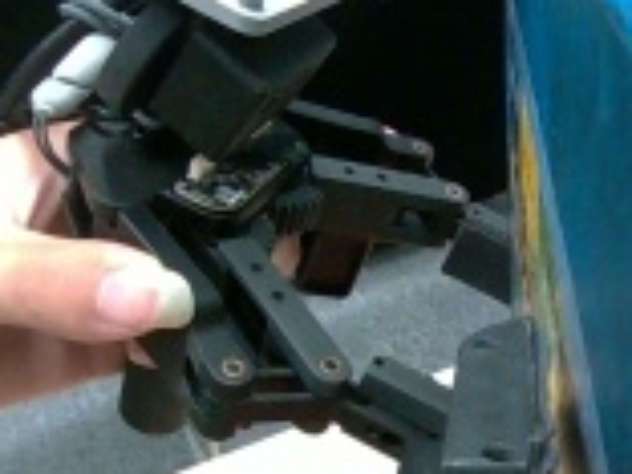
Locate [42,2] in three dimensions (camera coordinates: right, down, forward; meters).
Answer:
(-0.331, -0.292, 1.259)

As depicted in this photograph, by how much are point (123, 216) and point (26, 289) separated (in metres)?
0.03

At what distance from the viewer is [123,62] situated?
8.91 inches

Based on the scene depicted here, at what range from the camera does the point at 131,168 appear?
0.768ft

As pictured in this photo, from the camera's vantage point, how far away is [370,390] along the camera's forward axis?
0.682 ft

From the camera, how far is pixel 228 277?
22.7cm

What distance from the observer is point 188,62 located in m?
0.22

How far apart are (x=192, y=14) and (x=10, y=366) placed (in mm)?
130

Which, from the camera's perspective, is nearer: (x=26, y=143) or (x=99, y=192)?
(x=99, y=192)

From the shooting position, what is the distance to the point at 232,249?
23.1cm

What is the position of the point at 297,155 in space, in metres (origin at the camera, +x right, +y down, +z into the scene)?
(-0.004, -0.022, 0.257)

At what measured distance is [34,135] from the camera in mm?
249

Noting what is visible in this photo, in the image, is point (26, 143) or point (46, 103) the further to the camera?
point (26, 143)

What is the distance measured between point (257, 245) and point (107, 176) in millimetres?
38

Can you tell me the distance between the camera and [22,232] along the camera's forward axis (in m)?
0.24

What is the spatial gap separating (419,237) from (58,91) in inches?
4.05

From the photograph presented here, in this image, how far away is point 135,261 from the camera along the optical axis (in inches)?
8.67

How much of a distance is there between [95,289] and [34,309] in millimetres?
19

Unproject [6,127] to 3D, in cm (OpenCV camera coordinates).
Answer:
(-8.1, -2.9, 26.9)
